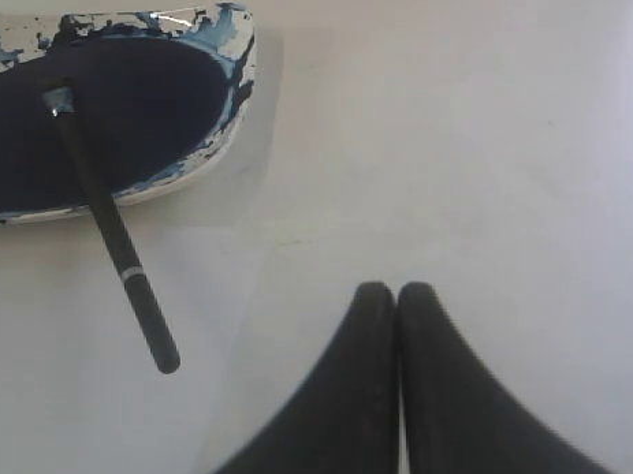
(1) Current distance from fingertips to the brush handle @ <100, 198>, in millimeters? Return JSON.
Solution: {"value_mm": 278}
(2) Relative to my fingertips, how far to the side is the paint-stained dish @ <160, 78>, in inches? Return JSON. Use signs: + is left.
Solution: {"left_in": 6.0}
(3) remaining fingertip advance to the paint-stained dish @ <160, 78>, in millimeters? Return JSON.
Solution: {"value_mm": 367}
